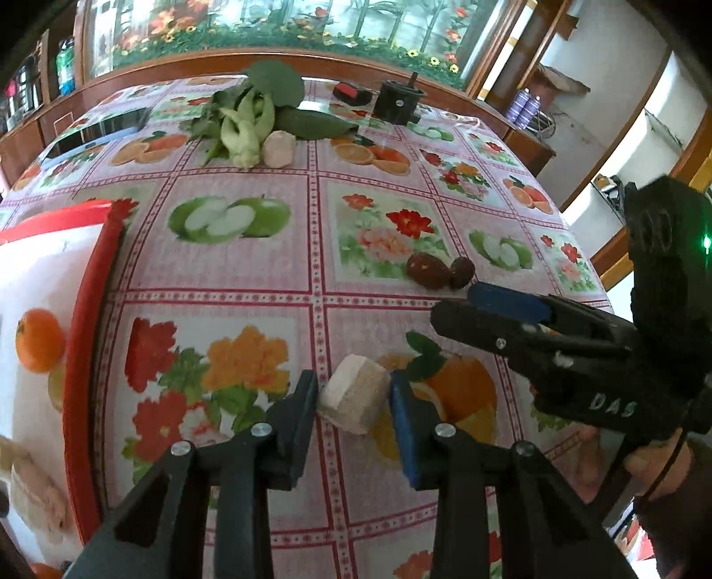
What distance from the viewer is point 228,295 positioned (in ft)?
0.451

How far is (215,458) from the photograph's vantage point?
6.5 centimetres

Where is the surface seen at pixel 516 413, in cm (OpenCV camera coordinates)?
(11.0, 7.2, 14.8)

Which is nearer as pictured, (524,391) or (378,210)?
(524,391)

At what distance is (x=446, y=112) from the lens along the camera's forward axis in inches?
17.01

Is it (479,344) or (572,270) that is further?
(572,270)

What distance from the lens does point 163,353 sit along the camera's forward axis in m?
0.112

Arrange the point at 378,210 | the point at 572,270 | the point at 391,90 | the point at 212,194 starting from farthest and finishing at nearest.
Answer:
the point at 391,90
the point at 572,270
the point at 378,210
the point at 212,194

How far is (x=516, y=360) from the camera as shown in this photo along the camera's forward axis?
0.093 metres

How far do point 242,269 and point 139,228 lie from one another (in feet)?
0.299

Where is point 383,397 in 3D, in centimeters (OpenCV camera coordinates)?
(1.4, 3.8, 11.1)

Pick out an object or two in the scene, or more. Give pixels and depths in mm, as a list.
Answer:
- pale chunk [353,400]: 103 mm

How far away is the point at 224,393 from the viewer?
0.113 m

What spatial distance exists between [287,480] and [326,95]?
1.544 feet

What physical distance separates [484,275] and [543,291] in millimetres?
80

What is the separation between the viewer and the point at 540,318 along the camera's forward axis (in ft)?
0.477

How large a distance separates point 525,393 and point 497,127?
1355 millimetres

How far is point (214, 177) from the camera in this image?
180mm
